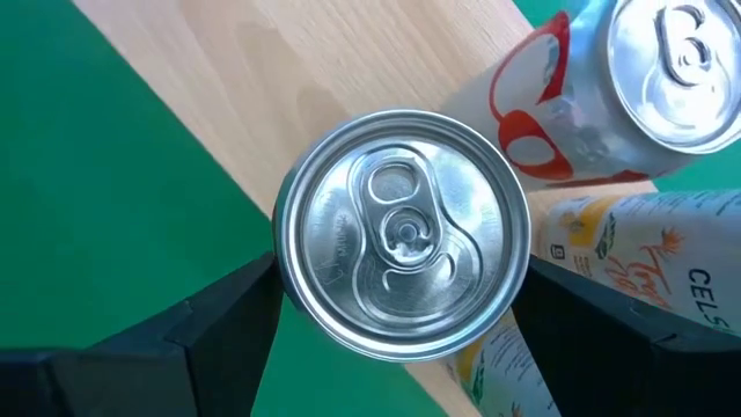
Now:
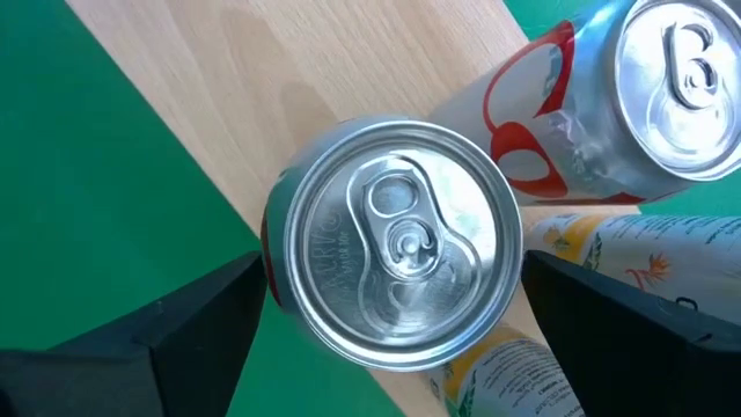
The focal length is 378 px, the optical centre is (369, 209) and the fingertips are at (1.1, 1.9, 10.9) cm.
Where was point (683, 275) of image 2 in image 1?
[695, 247]
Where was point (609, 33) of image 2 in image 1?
[601, 20]
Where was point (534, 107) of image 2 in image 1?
[536, 94]
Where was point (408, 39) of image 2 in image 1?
[414, 38]
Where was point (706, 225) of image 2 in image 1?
[716, 198]
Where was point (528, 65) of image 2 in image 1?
[529, 55]
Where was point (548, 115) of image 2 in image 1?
[550, 101]
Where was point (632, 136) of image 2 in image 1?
[629, 116]
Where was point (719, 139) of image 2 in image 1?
[718, 112]
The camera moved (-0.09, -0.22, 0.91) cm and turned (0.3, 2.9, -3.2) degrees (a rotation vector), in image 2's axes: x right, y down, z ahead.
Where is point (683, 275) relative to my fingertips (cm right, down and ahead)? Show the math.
Match in image 1: (695, 247)
Lens distortion: small
Without the rotation = (695, 247) rotated by (-0.3, -2.9, 3.2) degrees = (661, 264)
Disparity in x = 661 - 683 = -22 px
Pixels from centre = 661 - 369 = 292 px
Depth = (focal length * move right - pixels from centre * move ahead) / disparity = (378 * (-0.09) - 292 * 0.91) / (-22) = (-34.02 - 265.72) / (-22) = -299.74 / (-22) = 13.6 cm
Right of the camera ≈ 11.5 cm
Down from the camera ≈ 2.4 cm
From the fingertips = (right, down, depth) - fingertips = (11.5, 2.4, 13.6) - (1.1, 1.9, 10.9) = (10.4, 0.5, 2.7) cm
If I closed now, would that point be between the fingertips? no
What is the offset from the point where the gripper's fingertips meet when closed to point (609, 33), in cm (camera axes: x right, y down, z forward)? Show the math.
Match in image 1: (601, 20)
Lens distortion: small
Without the rotation = (601, 20) rotated by (-0.3, -2.9, 3.2) degrees = (585, 40)
Disparity in x = 585 - 609 = -24 px
Pixels from centre = 585 - 369 = 216 px
Depth = (focal length * move right - pixels from centre * move ahead) / disparity = (378 * (-0.09) - 216 * 0.91) / (-24) = (-34.02 - 196.56) / (-24) = -230.58 / (-24) = 9.6 cm
Right of the camera ≈ 6.2 cm
Down from the camera ≈ -4.6 cm
From the fingertips = (right, down, depth) - fingertips = (6.2, -4.6, 9.6) - (1.1, 1.9, 10.9) = (5.1, -6.5, -1.3) cm
If I closed now, would that point be between the fingertips? no
